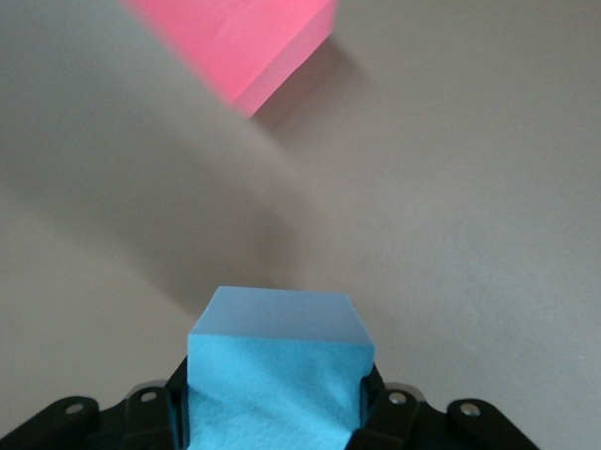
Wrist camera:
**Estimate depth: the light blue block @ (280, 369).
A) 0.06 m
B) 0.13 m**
B)

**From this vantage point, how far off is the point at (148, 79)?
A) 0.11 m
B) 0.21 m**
B)

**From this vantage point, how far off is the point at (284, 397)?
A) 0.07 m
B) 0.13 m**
B)

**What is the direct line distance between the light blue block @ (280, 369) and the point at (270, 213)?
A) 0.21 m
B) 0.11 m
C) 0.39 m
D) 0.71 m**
B)

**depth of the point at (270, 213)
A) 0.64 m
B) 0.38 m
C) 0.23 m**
C)

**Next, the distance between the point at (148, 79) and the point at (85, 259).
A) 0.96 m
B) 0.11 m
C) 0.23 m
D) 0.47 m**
B)

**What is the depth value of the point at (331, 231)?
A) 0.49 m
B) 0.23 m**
B)

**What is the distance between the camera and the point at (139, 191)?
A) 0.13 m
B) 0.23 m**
B)

